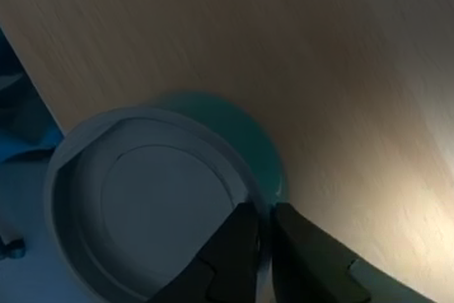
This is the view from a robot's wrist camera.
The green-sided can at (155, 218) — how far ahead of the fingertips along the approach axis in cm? roughly 0.9 centimetres
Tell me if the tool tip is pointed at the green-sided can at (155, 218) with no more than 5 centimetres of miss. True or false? true
